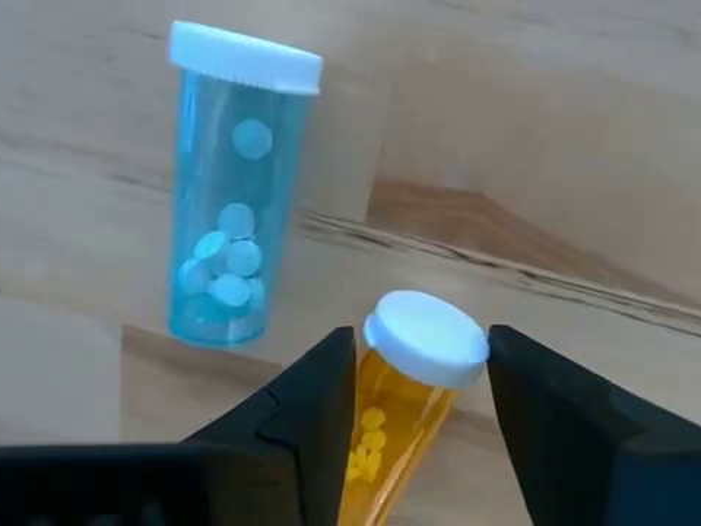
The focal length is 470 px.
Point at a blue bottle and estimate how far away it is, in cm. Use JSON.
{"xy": [232, 197], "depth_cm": 10.2}
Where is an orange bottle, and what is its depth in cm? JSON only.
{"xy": [397, 402], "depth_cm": 11.0}
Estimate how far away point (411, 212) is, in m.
0.109
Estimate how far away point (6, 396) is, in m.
0.137
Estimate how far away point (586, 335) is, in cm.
11.7
